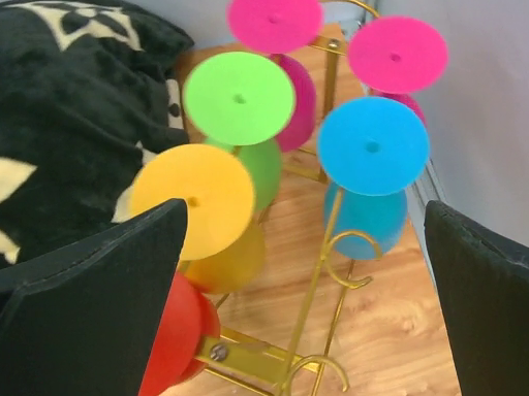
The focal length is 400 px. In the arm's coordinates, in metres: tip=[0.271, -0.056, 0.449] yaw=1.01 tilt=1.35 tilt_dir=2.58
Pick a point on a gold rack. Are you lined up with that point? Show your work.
Gold rack: pixel (238, 357)
Spot straight below the gripper: (316, 324)
Error right in the image ≈ -0.039 m
Error up in the image ≈ -0.047 m
Image right, in the arm's axes = (cos(yaw), sin(yaw)) = (cos(1.01), sin(1.01)) = (0.532, 0.847)
Image up, in the arm's axes = (-sin(yaw), cos(yaw)) = (-0.847, 0.532)
Move = error right × image right + error up × image up = -0.039 × (0.532, 0.847) + (-0.047) × (-0.847, 0.532) = (0.019, -0.058) m
New position = tip + move = (0.271, -0.056) + (0.019, -0.058) = (0.290, -0.114) m
Length of the move = √(0.019² + (-0.058)²) = 0.061 m
Lined up (within 0.02 m)? 0.061 ≥ 0.02, so no
